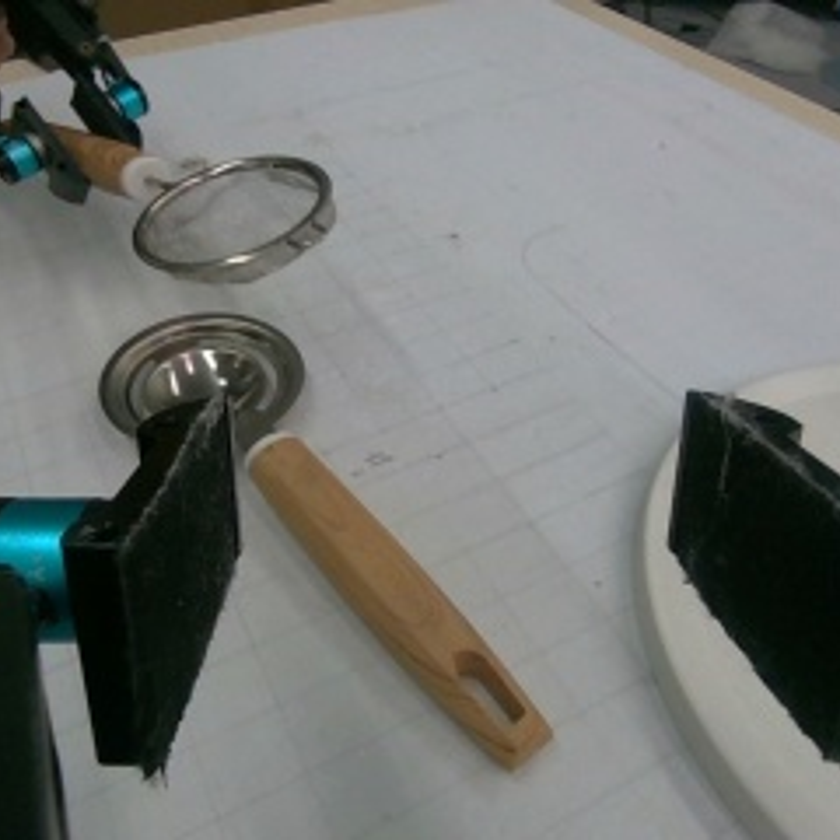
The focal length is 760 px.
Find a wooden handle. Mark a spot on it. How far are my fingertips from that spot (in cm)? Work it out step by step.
Where the fingertips would meet: pixel (439, 462), depth ~ 11.2 cm
Wooden handle: pixel (390, 593), depth ~ 21.0 cm
Forward = object depth - fingertip depth = 21.0 - 11.2 = 9.8 cm
Right of the fingertips ~ -0.6 cm
Down from the fingertips ~ 4.2 cm
Total distance = sqrt(forward**2 + right**2 + down**2) = sqrt(9.8**2 + (-0.6)**2 + 4.2**2) = 10.7 cm
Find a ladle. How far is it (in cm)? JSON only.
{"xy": [204, 355], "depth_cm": 29.1}
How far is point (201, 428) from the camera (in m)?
0.09
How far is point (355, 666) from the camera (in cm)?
21.3
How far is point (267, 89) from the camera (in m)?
0.49
